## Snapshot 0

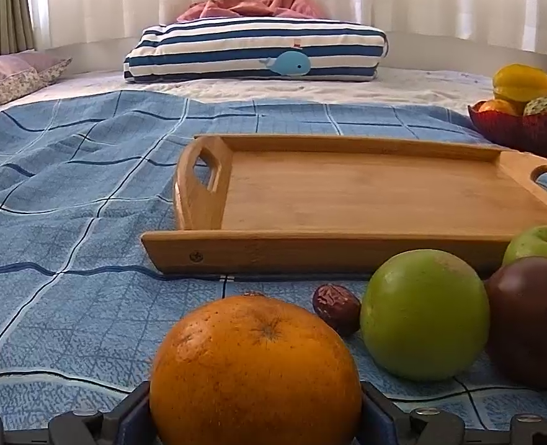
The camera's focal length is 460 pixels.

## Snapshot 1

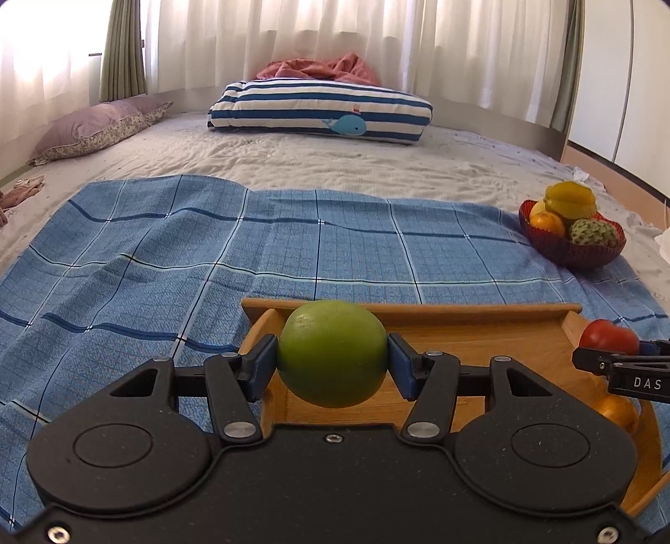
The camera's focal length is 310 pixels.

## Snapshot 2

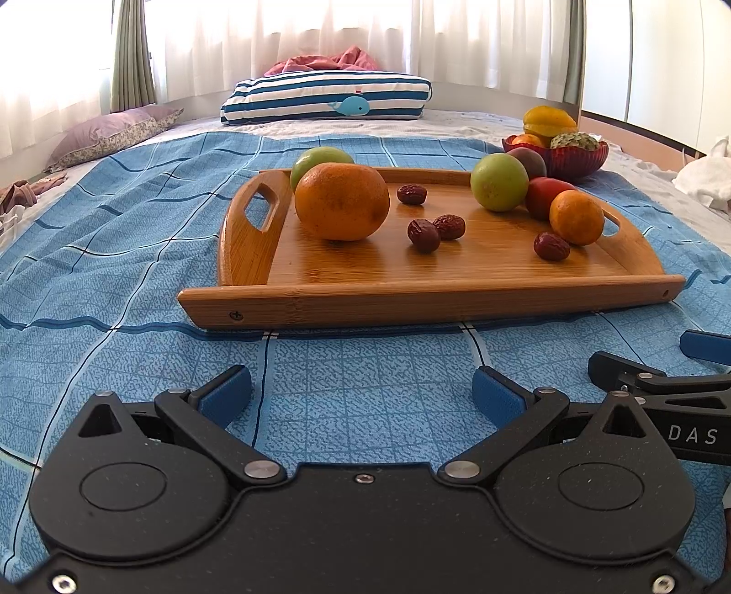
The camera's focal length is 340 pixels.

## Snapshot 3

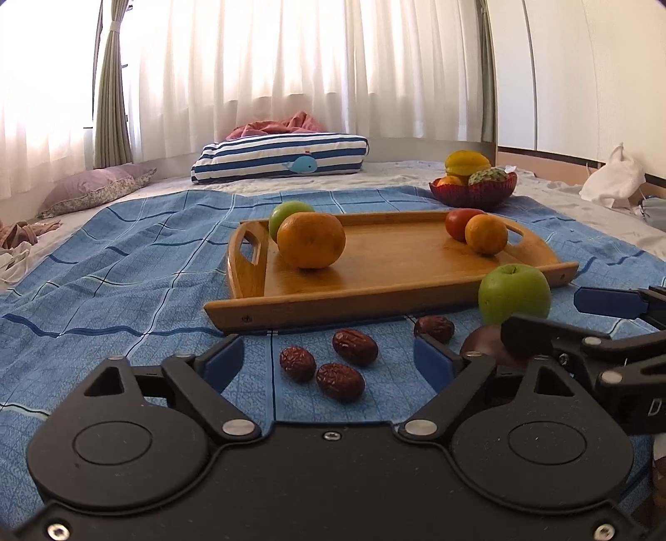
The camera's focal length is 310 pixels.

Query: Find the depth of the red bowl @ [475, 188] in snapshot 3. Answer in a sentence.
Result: The depth is 0.593 m.
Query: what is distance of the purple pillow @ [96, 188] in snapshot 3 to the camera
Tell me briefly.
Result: Roughly 0.964 m from the viewpoint.
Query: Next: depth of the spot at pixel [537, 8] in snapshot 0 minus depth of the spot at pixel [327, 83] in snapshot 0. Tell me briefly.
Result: 0.400 m more distance.
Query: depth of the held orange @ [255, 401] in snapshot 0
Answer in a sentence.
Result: The depth is 0.107 m.
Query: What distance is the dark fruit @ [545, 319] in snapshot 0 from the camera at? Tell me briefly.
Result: 0.167 m, roughly.
